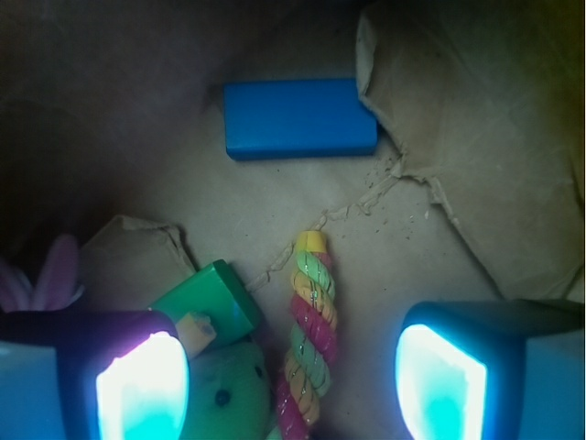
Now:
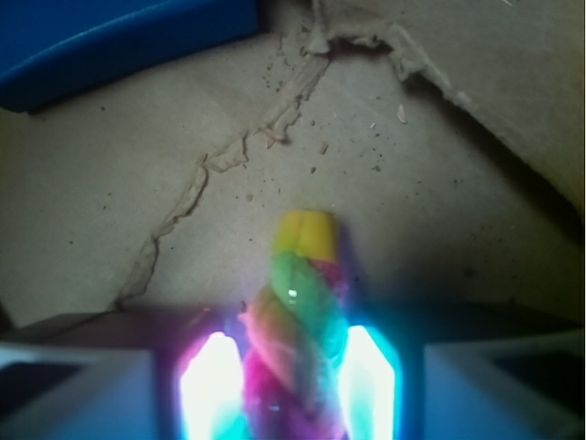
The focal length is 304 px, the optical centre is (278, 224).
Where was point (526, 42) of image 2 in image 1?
[500, 194]
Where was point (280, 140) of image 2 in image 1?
[365, 212]
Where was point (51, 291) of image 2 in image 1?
[229, 257]
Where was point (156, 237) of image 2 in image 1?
[293, 244]
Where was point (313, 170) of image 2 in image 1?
[377, 231]
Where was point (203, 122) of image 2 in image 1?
[329, 193]
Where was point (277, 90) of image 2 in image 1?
[370, 187]
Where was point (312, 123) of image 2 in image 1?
[382, 208]
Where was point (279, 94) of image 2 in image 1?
[370, 190]
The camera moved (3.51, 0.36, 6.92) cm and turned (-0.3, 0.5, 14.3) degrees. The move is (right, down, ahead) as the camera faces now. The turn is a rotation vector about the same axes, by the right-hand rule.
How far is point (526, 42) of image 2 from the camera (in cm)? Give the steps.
Same point in image 1: (500, 194)
Lens distortion: too large to triangulate
Depth ≈ 6.1 cm
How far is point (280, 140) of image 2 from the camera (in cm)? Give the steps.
Same point in image 1: (365, 212)
Lens distortion: small
Corrected for the turn = (365, 212) rotated by (0.3, -0.5, -14.3) degrees = (356, 190)
Disparity in x = 356 - 280 = 76 px
Pixels from centre = 356 - 278 = 78 px
Depth = (focal length × move right - pixels from centre × move ahead) / disparity = (304 × 3.51 - 78 × 6.92) / 76 = (1067.04 - 539.76) / 76 = 527.28 / 76 = 6.9 cm
